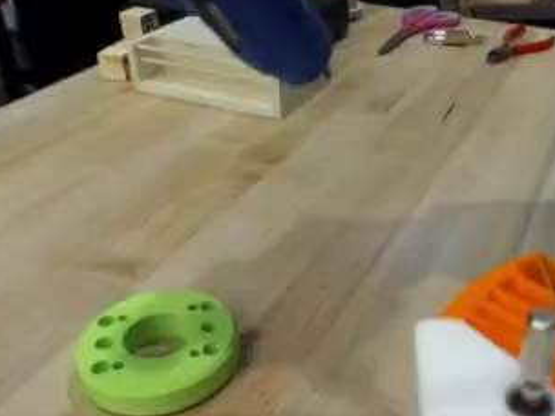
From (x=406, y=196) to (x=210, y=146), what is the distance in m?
0.197

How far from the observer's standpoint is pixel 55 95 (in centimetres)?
75.7

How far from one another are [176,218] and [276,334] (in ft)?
0.525

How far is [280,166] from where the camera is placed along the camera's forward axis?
0.595 m

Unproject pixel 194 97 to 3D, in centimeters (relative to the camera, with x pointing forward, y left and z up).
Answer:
(72.7, 8.5, 11.6)

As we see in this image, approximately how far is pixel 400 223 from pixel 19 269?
272 mm

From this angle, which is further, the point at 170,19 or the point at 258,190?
the point at 170,19

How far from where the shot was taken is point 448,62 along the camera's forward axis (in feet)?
2.630

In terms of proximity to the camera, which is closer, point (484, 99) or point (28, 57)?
point (484, 99)

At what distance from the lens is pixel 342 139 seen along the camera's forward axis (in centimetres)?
63.5

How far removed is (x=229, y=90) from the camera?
71.1 cm

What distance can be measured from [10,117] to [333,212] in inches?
14.59

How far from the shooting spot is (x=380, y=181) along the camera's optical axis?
0.563 m

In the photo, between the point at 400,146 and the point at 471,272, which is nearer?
the point at 471,272

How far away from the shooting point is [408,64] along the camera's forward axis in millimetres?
801

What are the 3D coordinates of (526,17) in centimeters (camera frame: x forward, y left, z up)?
(106.2, -41.2, 31.8)

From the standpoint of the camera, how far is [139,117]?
702mm

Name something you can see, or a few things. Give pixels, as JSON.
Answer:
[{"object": "metal screw", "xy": [537, 347]}]
